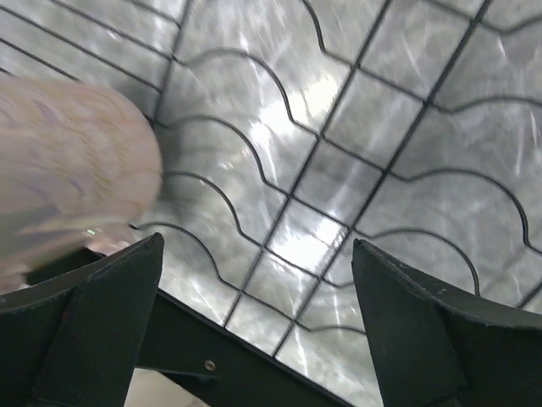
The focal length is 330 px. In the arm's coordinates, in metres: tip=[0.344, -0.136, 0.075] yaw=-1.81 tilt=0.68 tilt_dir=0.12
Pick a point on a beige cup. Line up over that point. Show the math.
Beige cup: at (81, 163)
Going straight down, the gripper lands at: (288, 210)
Gap right in the picture: about -0.074 m
Gap up in the picture: about 0.035 m
Picture right, in the arm's axes = (cos(yaw), sin(yaw)) = (cos(-1.81), sin(-1.81)) = (-0.237, -0.972)
Picture up, in the arm's axes = (-sin(yaw), cos(yaw)) = (0.972, -0.237)
Move = gap right * picture right + gap up * picture up = -0.074 * (-0.237, -0.972) + 0.035 * (0.972, -0.237) = (0.052, 0.064) m
New position = tip + move = (0.344, -0.136) + (0.052, 0.064) = (0.396, -0.072) m
Distance to move = sqrt(0.052^2 + 0.064^2) = 0.082 m
Already lined up (within 0.02 m)? 0.082 >= 0.02, so no
